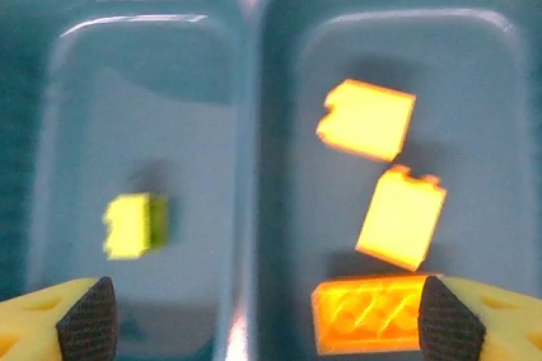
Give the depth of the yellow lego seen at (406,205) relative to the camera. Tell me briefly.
The camera is 10 in from the yellow lego seen at (406,205).
